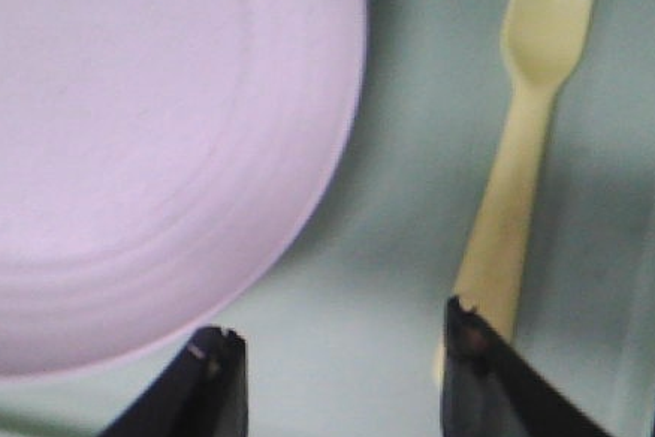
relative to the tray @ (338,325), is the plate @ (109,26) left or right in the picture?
Left.

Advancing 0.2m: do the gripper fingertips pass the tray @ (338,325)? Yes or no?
Yes.

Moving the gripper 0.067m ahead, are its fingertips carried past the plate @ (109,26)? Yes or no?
No.

